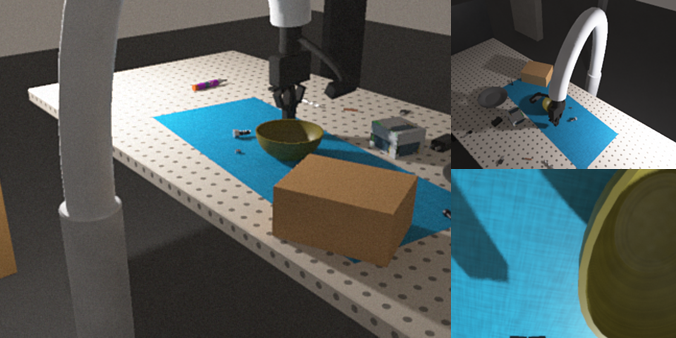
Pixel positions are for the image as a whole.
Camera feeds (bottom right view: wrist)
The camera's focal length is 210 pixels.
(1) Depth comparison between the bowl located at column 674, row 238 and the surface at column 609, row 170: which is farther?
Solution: bowl located at column 674, row 238
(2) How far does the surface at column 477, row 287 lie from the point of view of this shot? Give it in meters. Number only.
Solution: 0.137
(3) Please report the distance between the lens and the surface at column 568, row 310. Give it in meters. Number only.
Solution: 0.155
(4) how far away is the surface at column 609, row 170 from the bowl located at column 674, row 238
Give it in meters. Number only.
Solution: 0.062
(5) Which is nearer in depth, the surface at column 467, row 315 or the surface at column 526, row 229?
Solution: surface at column 526, row 229
